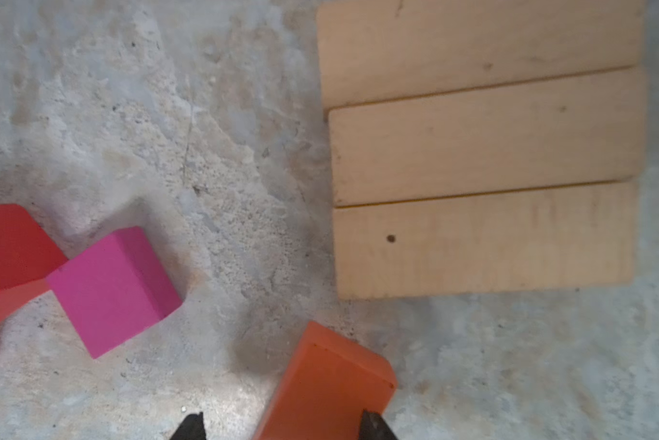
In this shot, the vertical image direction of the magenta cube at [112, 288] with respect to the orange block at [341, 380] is up.
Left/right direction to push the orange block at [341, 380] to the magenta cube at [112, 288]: left.
